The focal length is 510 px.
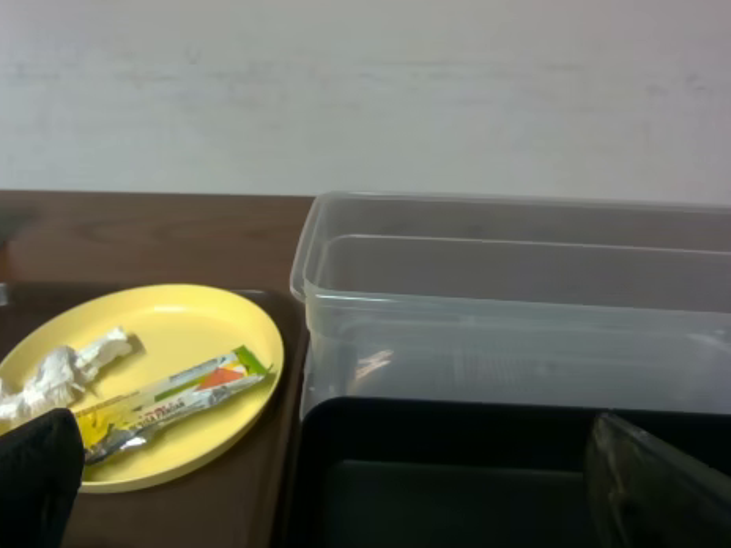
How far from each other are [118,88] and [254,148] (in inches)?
6.51

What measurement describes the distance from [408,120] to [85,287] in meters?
0.372

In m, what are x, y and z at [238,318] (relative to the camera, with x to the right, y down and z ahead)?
(-0.097, 0.034, 0.382)

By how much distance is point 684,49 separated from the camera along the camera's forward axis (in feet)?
1.751

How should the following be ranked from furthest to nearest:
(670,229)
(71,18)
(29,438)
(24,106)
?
(24,106) > (71,18) > (670,229) > (29,438)

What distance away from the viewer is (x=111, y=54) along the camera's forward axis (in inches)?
21.13

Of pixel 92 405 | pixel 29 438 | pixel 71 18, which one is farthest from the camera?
pixel 71 18

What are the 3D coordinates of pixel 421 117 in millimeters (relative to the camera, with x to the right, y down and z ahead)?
(60, -173, 570)

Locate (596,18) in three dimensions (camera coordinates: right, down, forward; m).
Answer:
(0.227, -0.253, 0.518)

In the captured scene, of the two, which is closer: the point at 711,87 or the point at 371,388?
the point at 371,388

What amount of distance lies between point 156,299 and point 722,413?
0.372 meters

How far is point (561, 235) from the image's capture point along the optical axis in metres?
0.362

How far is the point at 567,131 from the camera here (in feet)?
1.890

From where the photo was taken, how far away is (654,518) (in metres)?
0.075

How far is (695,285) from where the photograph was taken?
14.98 inches

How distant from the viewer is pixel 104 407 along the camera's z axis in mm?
288

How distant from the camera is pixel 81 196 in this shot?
605mm

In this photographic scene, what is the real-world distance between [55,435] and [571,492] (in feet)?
0.893

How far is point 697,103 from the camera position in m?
0.560

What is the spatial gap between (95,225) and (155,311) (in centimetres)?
21.9

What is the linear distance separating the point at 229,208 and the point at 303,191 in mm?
92

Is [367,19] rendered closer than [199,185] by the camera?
Yes

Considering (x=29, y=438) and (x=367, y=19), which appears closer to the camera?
(x=29, y=438)
